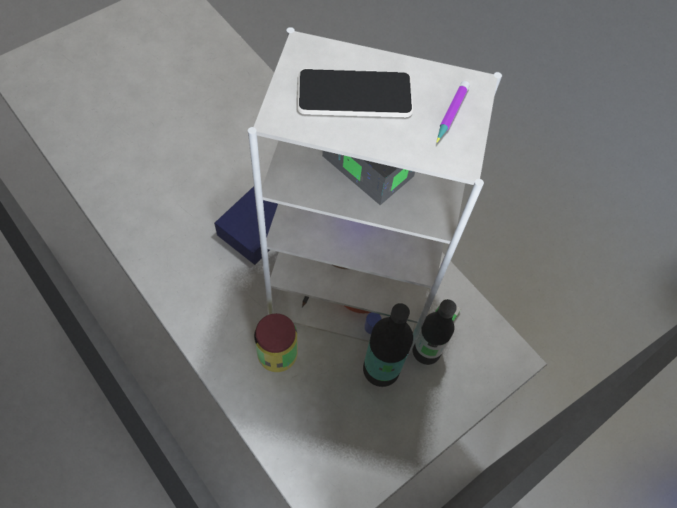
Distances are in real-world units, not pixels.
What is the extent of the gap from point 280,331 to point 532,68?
81.42 inches

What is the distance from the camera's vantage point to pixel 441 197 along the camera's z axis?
101.6 cm

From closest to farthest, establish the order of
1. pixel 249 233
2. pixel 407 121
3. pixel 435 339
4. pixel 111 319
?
pixel 407 121
pixel 435 339
pixel 249 233
pixel 111 319

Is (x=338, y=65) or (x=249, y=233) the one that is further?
(x=249, y=233)

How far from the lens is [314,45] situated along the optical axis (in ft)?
3.072

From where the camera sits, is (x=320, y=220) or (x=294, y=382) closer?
(x=320, y=220)

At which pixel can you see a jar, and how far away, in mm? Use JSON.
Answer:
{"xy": [276, 342], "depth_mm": 1264}

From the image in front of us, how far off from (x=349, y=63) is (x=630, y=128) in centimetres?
217.4

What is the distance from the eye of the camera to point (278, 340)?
126.6 centimetres

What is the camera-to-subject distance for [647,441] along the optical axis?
215.1 centimetres

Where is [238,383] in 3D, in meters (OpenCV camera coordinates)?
(-0.201, 0.259, 1.353)

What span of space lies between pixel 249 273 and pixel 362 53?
0.661m

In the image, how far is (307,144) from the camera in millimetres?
862

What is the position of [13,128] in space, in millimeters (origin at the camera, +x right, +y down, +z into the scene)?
(-1249, -480, 2591)

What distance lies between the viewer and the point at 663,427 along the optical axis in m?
2.175

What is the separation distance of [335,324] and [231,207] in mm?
343

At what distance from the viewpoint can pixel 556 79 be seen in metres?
2.846

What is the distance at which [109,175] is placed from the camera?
1566 mm

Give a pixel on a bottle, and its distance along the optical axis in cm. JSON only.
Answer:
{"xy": [388, 347], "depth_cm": 118.7}
